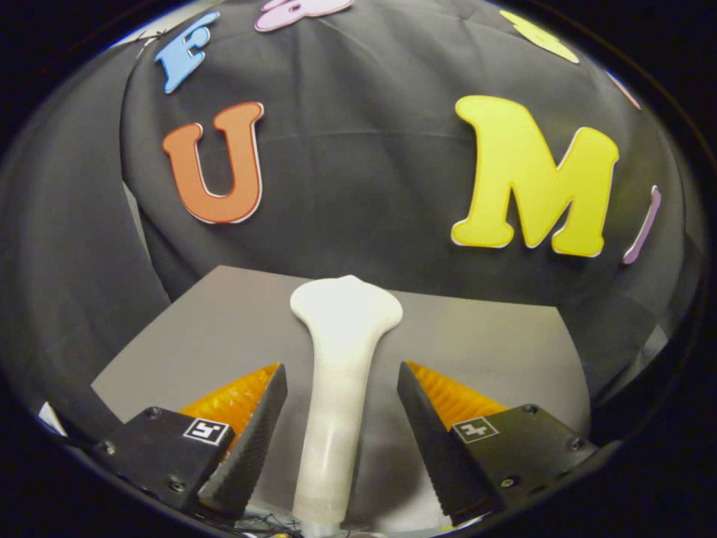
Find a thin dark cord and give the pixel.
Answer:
(265, 521)

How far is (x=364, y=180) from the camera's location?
0.371 m

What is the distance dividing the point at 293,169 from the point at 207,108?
10.44 inches

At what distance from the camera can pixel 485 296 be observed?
447 millimetres

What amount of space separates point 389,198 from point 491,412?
366mm

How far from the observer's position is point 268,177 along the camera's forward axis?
38.5cm

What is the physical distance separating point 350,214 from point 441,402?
36.4cm

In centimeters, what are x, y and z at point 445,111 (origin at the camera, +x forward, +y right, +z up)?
(28.2, 14.0, 27.8)

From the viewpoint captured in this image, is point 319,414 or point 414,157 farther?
point 414,157

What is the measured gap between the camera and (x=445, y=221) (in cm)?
38.6

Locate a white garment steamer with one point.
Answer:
[338, 374]

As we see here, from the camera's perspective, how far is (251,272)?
289 millimetres

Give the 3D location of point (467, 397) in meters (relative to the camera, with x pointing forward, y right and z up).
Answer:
(0.093, 0.054, -0.070)

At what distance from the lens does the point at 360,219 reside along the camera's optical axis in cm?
41.0

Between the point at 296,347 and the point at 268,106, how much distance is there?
1.395ft

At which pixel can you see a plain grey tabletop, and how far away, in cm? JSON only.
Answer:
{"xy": [498, 345], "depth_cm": 18.4}

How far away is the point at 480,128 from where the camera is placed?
0.285 meters

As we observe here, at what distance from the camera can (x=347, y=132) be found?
1.079 ft

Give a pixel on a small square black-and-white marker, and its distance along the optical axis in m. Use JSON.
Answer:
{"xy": [208, 431], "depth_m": 0.053}

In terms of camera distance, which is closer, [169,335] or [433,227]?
[169,335]

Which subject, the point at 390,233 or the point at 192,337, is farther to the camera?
the point at 390,233

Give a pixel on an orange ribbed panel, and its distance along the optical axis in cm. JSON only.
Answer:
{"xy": [233, 400], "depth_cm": 8.6}
